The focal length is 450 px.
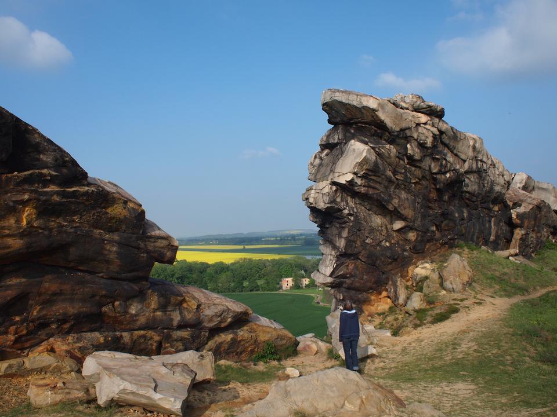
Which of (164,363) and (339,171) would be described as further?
(339,171)

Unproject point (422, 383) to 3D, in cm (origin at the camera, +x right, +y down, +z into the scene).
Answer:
(498, 608, 1546)

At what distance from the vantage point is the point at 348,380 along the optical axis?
1290 cm

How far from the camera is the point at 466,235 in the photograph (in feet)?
111

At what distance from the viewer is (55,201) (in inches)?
600

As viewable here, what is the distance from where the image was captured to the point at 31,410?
1155 cm

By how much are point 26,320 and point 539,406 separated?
1592 centimetres

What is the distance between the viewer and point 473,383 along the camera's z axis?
49.1ft

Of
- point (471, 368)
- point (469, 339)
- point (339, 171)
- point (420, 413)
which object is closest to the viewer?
point (420, 413)

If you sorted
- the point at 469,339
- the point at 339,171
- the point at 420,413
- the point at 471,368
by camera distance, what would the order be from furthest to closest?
the point at 339,171 > the point at 469,339 > the point at 471,368 > the point at 420,413

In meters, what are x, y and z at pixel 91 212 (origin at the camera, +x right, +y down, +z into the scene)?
(-6.84, 0.16, 16.30)

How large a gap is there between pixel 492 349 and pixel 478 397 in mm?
5301

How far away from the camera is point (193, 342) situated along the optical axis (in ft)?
61.5

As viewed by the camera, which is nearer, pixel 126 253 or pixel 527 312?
pixel 126 253

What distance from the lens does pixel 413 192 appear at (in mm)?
30016

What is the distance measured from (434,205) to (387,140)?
6.44 m

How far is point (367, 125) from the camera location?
28.5 metres

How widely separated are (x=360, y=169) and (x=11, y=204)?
18.3 metres

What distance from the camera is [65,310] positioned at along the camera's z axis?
15.7 m

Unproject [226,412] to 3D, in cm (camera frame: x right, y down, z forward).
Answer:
(-152, 596, 1303)

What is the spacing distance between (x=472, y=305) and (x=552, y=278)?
31.6ft

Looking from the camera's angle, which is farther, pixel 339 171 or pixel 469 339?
pixel 339 171

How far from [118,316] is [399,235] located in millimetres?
19174
